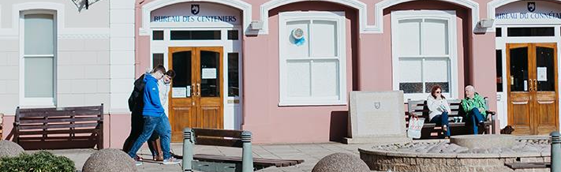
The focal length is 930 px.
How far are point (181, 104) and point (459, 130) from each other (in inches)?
245

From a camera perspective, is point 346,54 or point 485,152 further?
point 346,54

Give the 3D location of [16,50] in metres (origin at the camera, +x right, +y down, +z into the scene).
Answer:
(-5.50, -0.75, 19.55)

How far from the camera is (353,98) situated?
19924mm

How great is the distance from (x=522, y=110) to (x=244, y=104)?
6.53m

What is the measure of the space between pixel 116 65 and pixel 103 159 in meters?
9.30

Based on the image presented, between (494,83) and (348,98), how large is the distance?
340 centimetres

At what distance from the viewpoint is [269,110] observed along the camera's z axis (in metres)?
20.8

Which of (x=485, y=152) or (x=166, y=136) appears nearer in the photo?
(x=485, y=152)

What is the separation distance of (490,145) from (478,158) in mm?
819

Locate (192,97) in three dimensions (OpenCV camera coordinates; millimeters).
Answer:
(-1981, 258, 21100)

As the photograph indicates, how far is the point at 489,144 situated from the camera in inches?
524

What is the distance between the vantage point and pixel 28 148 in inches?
761

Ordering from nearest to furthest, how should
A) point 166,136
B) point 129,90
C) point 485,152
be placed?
point 485,152 → point 166,136 → point 129,90

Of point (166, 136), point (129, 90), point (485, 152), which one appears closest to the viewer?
point (485, 152)

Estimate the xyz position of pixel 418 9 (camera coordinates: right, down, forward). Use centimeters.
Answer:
(319, -177, 2130)

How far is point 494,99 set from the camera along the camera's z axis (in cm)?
2113

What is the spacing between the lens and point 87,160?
34.7ft

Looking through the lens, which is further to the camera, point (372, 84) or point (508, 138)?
point (372, 84)

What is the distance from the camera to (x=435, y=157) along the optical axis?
41.8 ft

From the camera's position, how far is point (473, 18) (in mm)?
21045

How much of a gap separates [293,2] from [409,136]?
4226 millimetres

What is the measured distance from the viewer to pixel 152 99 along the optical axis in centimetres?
1552
